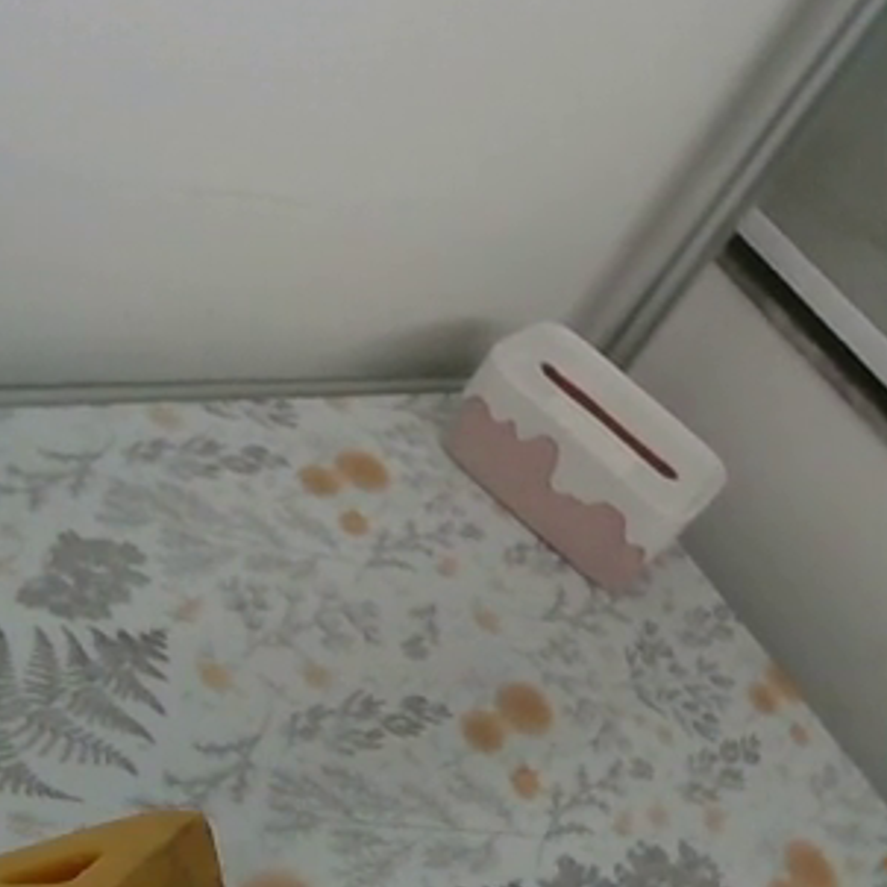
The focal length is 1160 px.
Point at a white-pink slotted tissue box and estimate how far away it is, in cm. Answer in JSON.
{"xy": [577, 450], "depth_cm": 80.7}
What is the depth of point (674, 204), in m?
1.010
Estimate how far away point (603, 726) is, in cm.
74.2
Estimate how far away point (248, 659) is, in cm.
62.3
